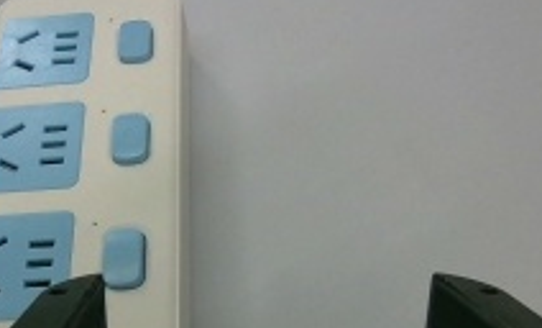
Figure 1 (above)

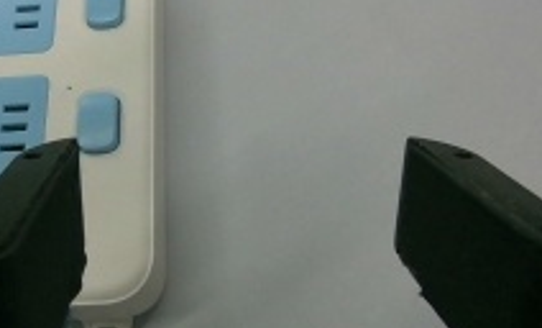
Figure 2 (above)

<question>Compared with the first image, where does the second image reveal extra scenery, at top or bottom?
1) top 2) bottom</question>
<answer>2) bottom</answer>
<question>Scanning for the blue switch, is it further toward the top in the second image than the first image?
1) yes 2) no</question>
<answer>1) yes</answer>
